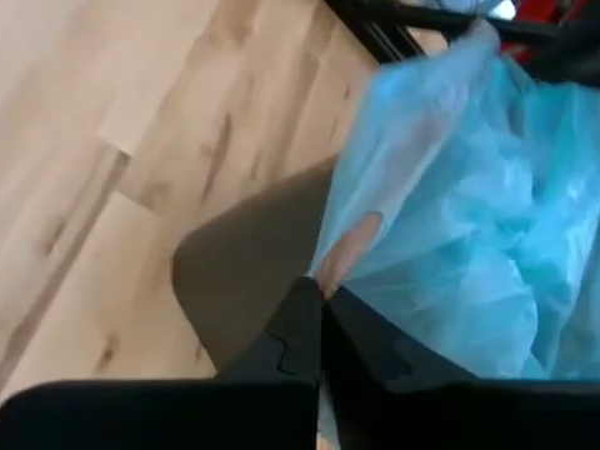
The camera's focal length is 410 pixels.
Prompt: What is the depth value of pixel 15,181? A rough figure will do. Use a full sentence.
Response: Pixel 15,181 appears at a camera distance of 0.26 metres.

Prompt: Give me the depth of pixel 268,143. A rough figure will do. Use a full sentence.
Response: Pixel 268,143 is at a depth of 0.42 metres.

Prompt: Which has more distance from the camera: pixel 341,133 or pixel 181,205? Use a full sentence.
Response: Of pixel 181,205 and pixel 341,133, the one farther from the camera is pixel 341,133.

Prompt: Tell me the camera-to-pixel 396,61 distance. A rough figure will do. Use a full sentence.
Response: In this image, the depth of pixel 396,61 is roughly 0.57 metres.

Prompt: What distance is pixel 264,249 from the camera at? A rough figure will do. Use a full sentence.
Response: The z-distance from the camera to pixel 264,249 is 0.26 metres.

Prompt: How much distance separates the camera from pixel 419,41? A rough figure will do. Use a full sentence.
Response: The distance from the camera to pixel 419,41 is 0.65 metres.

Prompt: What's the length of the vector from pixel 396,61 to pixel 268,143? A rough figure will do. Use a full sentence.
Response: The segment joining pixel 396,61 and pixel 268,143 has a length of 0.27 metres.

